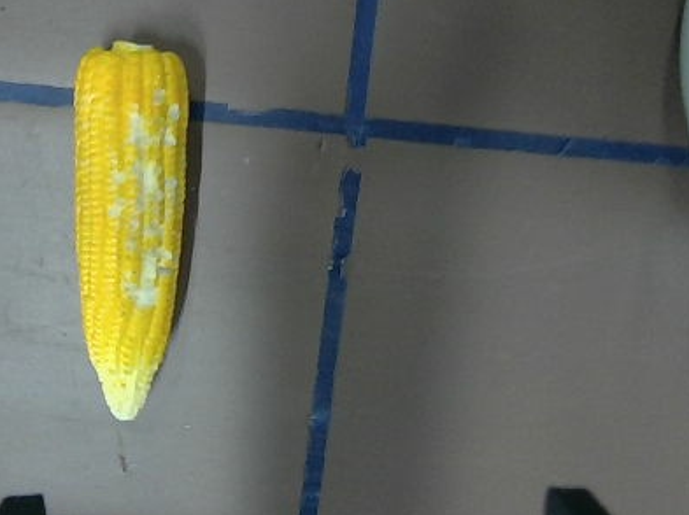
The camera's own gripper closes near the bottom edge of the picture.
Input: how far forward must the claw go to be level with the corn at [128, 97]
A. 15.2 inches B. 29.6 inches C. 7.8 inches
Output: C.
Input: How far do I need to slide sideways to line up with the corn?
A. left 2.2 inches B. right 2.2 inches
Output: A.
